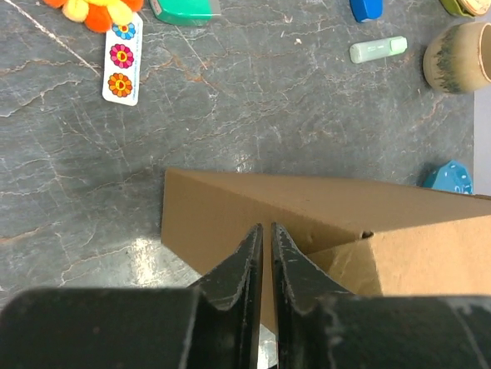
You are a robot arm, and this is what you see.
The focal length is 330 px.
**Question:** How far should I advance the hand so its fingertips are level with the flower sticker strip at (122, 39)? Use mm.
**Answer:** About 158 millimeters, forward only.

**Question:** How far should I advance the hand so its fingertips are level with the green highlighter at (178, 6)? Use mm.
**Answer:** About 185 millimeters, forward only.

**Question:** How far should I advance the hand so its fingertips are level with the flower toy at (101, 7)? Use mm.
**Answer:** About 156 millimeters, forward only.

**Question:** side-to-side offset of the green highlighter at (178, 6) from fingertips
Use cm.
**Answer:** About 6.9 centimeters to the left, I think.

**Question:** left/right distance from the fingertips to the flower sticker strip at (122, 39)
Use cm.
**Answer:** Best guess: 10.8 centimeters to the left.

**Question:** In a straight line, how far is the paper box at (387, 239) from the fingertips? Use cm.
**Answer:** Something like 5.2 centimeters.

